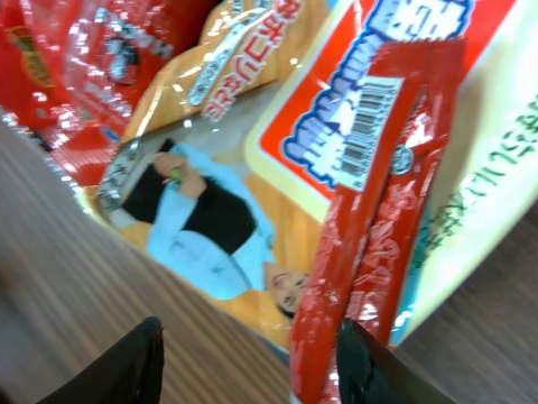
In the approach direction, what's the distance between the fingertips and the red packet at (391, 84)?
3 cm
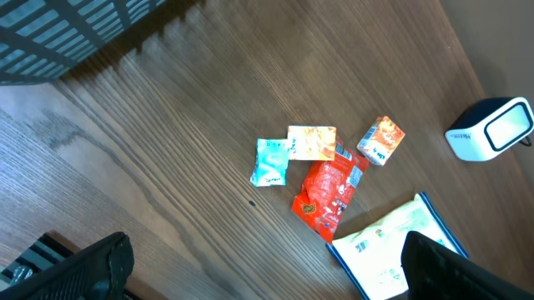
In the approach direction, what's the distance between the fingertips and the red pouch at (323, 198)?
28 cm
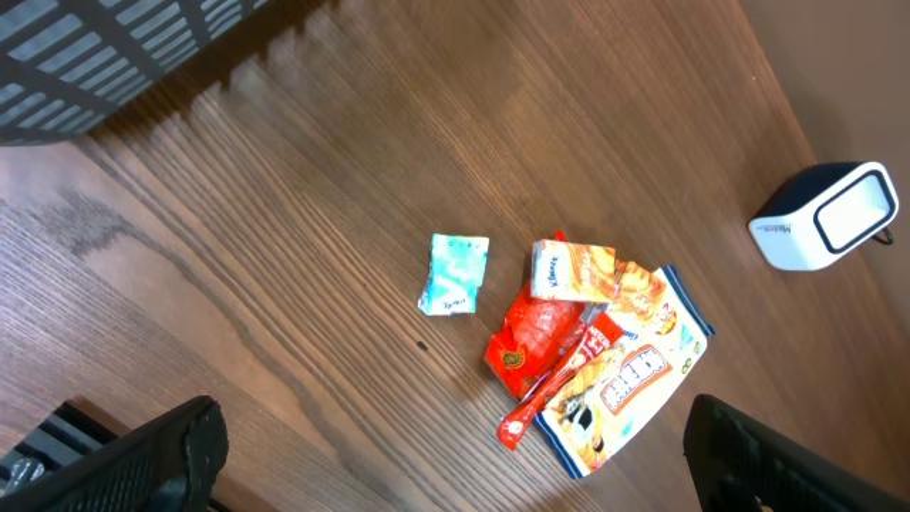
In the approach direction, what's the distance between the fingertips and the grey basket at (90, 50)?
16 cm
